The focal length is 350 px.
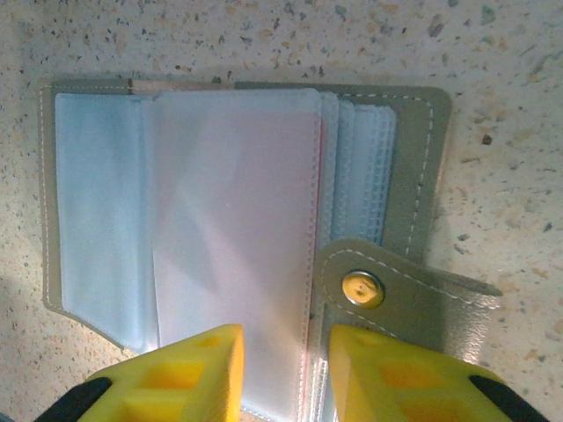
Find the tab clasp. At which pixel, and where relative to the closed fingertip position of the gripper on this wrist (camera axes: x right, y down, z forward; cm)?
[413, 303], offset (3.2, -1.2, -0.5)

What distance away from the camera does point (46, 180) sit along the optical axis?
0.16 meters

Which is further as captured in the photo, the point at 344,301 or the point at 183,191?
the point at 183,191

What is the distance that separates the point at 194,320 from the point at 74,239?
0.08 metres

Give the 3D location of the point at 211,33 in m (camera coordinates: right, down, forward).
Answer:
(-0.022, -0.056, 0.105)

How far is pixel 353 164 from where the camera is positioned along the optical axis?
91mm

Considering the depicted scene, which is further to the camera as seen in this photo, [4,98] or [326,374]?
[4,98]

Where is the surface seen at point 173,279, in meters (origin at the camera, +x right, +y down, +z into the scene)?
(-0.041, 0.024, 0.128)

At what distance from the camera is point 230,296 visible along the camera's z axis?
11.4 cm

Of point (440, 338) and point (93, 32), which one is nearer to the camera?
point (440, 338)

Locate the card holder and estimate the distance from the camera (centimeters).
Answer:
(413, 158), 8.2 centimeters

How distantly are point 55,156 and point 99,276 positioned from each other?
5.8 centimetres

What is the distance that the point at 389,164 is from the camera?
0.280 feet

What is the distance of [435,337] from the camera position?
0.09 meters

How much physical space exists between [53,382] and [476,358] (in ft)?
0.69

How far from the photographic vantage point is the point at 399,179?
0.08 metres

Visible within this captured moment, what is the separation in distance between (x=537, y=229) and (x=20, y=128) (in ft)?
0.69

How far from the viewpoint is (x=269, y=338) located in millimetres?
110

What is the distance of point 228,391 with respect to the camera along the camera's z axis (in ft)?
0.24
